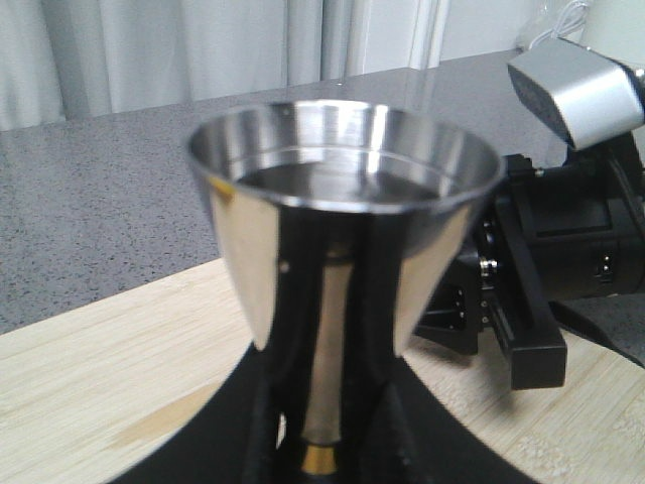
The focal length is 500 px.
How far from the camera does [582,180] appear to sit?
21.6 centimetres

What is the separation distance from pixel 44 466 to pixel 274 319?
157 mm

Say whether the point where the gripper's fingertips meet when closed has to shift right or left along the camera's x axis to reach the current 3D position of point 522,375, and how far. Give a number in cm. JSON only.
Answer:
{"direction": "right", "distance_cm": 7.1}

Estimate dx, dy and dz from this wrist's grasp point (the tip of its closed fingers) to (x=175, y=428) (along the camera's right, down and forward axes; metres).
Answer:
(-0.057, 0.047, 0.078)

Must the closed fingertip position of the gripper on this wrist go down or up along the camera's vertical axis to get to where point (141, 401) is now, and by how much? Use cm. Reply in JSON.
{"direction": "down", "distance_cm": 4.0}

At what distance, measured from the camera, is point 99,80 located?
1.767ft

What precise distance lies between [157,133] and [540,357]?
0.43m

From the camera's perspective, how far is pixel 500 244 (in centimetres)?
21.4

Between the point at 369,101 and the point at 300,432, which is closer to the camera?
the point at 300,432

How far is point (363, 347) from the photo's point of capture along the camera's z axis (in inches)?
2.83

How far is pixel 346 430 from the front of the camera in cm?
7.8

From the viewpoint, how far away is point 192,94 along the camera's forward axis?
62.4 cm

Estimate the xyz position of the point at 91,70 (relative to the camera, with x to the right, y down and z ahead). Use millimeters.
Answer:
(-245, -160, 530)

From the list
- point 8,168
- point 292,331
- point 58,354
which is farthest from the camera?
point 8,168

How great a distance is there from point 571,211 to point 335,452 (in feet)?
0.55

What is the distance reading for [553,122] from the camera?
0.631 feet

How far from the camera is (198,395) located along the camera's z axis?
20.8 centimetres

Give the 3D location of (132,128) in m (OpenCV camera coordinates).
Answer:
(-0.196, -0.096, 0.514)

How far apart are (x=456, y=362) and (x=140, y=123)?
424 millimetres

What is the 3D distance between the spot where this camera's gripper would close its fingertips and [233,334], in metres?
0.13

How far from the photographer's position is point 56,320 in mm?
239

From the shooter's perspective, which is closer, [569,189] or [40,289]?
[569,189]

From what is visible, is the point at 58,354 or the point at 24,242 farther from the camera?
the point at 24,242

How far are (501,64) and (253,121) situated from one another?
3.081 ft

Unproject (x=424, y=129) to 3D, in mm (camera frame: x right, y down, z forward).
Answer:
(21, -19, 105)

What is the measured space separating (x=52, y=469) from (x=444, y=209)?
0.18m

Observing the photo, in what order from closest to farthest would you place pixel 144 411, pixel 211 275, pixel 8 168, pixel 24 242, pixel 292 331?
pixel 292 331 → pixel 144 411 → pixel 211 275 → pixel 24 242 → pixel 8 168
